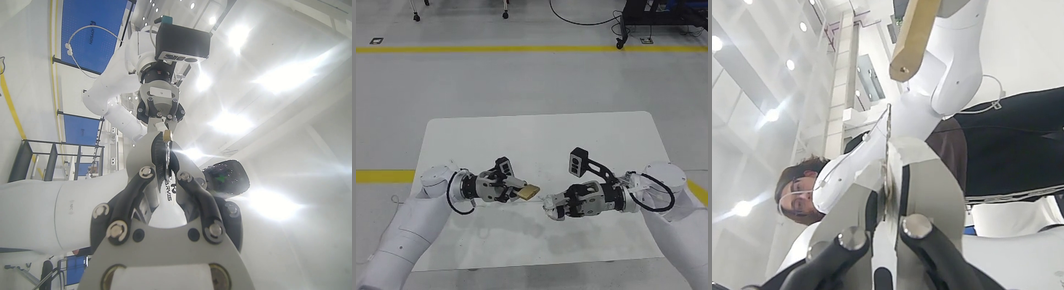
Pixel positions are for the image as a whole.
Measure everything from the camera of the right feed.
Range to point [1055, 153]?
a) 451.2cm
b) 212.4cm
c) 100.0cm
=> c) 100.0cm
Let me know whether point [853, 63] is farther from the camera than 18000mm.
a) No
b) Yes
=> a) No
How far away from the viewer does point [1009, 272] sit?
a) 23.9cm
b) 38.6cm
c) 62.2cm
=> b) 38.6cm
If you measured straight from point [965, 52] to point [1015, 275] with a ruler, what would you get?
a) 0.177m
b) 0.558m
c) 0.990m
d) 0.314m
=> d) 0.314m
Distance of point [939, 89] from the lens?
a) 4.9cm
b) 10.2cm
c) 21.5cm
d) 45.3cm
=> d) 45.3cm
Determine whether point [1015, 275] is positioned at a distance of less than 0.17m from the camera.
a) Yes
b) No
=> b) No
